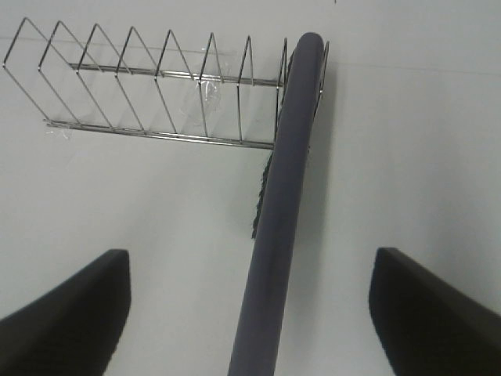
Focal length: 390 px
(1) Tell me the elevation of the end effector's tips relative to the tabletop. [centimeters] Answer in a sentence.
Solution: The fingertips are 28 centimetres off the tabletop.
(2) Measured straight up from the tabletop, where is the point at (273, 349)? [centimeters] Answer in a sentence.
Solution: The point at (273, 349) is 12 centimetres above the tabletop.
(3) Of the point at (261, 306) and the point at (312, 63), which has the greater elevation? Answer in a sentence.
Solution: The one that's higher is the point at (261, 306).
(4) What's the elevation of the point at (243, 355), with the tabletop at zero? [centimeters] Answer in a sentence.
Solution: Relative to the tabletop, the height of the point at (243, 355) is 13 centimetres.
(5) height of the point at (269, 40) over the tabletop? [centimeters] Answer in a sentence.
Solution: Measured up from the tabletop, the point at (269, 40) is at 0 centimetres.
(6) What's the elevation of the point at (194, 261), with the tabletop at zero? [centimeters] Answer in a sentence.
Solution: Relative to the tabletop, the height of the point at (194, 261) is 0 centimetres.
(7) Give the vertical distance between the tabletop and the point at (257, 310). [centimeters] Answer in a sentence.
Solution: Measured up from the tabletop, the point at (257, 310) is at 12 centimetres.
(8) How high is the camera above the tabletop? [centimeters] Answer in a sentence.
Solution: The camera is 40 centimetres above the tabletop.
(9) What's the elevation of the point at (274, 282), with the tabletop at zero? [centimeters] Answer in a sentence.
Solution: The point at (274, 282) is 12 centimetres above the tabletop.
